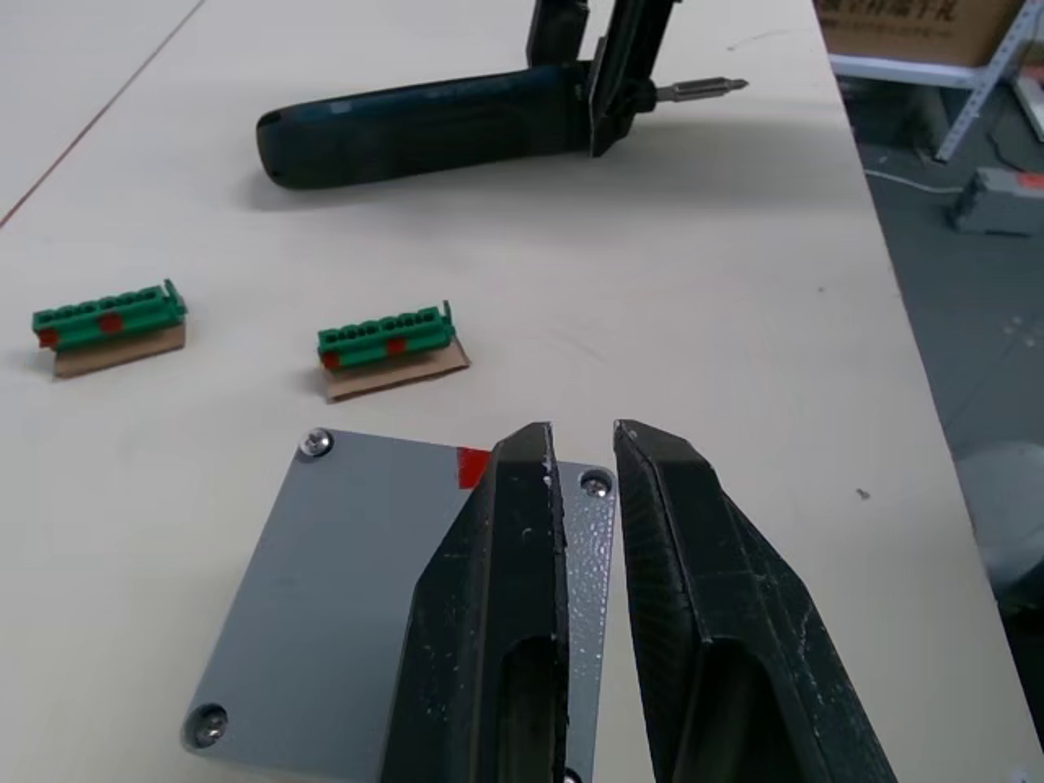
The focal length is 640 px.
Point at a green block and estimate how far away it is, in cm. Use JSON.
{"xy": [426, 330], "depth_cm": 22.5}
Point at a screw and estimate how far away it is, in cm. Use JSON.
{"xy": [317, 441], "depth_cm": 15.0}
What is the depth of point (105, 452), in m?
0.218
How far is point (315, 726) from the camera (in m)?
0.115
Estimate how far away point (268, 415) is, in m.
0.230
